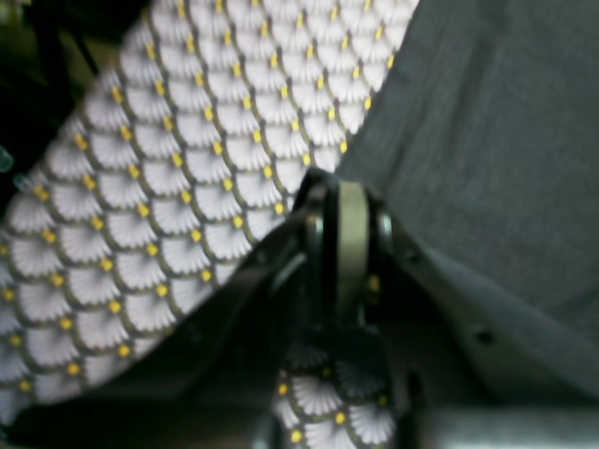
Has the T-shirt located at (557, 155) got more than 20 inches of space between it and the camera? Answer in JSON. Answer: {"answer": false}
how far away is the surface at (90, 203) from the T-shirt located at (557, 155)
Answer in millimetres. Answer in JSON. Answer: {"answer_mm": 327}
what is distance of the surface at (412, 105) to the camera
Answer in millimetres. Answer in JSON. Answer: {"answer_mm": 245}
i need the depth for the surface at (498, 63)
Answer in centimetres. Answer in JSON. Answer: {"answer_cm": 25.1}
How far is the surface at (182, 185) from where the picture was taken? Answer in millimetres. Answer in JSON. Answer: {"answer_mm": 239}
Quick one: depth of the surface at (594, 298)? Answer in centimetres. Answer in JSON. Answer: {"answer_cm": 20.2}
